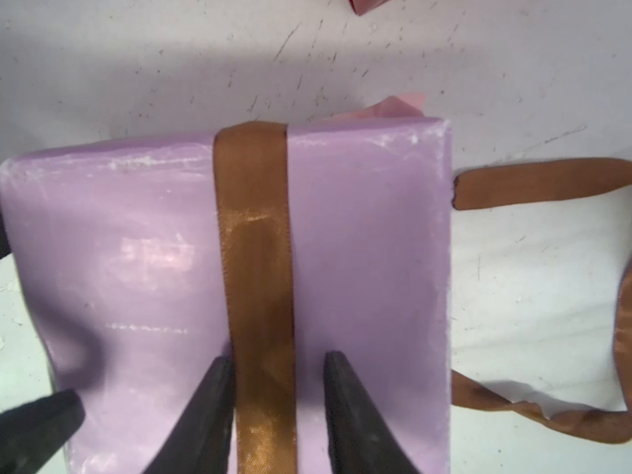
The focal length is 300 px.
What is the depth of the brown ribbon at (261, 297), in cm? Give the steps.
Real size ≈ 1.9 cm
Endpoints: (227, 299), (292, 296)
Size in the image = √((292 − 227)² + (299 − 296)²) = 65 px
Depth = focal length × real size / size in the image = 300 × 1.9 / 65 = 8.8 cm
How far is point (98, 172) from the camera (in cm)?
8.4
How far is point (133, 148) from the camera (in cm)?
8.5
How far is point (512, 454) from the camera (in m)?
0.19
